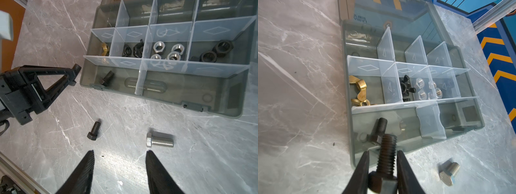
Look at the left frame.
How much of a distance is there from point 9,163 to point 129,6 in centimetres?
67.7

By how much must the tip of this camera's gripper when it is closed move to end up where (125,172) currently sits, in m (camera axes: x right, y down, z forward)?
(0.001, 0.111, 0.153)

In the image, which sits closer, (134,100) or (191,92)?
(191,92)

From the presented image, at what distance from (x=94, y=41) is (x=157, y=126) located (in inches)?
9.83

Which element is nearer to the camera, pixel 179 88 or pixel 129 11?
pixel 179 88

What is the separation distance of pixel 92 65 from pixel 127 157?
0.758 feet

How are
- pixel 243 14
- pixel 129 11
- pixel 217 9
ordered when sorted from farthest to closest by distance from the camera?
1. pixel 129 11
2. pixel 217 9
3. pixel 243 14

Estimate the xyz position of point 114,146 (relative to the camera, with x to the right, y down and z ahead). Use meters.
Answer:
(-0.036, 0.111, 0.263)

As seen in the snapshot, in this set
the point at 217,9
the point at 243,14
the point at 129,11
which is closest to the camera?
the point at 243,14

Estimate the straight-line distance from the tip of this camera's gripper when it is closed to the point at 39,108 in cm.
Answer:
15.6

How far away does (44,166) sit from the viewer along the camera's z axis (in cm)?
33.2

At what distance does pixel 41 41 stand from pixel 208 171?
63.7cm

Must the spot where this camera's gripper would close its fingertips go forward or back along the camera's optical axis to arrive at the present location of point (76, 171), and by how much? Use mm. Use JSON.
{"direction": "back", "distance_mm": 27}

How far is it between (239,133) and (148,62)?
0.610ft

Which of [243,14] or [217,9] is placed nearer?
[243,14]

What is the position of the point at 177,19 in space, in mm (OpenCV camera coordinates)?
(105, -160, 245)

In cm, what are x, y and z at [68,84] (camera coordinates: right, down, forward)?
(-11.9, -2.3, 20.2)

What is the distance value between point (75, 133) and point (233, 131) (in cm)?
35.2

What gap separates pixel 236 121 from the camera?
0.20m

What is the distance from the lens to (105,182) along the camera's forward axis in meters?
0.26

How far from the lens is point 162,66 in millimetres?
213

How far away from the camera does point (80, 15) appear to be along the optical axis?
0.35 meters

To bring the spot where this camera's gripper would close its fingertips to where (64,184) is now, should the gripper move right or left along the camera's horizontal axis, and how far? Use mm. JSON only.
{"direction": "left", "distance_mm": 27}

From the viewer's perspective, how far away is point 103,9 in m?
0.27

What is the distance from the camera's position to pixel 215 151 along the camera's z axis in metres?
0.20

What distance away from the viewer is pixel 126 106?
0.26 meters

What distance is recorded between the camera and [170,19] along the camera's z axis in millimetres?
250
